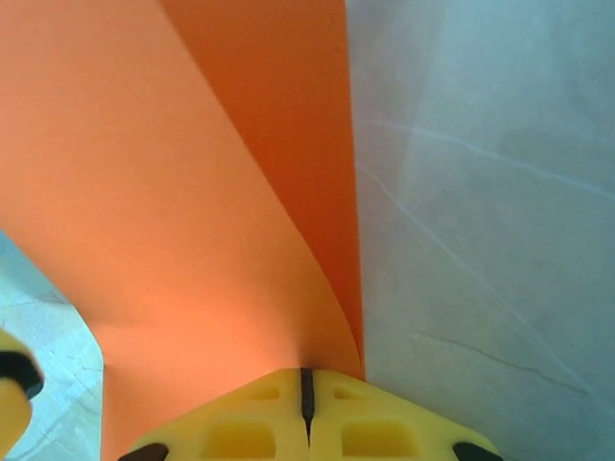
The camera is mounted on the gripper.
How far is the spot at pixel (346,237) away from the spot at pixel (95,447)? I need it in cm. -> Around 18.7 cm, point to point.
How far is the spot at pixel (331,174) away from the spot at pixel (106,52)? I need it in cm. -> Around 5.4 cm, point to point.
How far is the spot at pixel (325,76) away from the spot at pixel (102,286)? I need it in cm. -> Around 9.8 cm, point to point.
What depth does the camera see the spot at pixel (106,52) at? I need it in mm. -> Roughly 88 mm.
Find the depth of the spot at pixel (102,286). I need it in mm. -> The spot at pixel (102,286) sits about 130 mm away.
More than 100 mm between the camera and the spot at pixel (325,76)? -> No
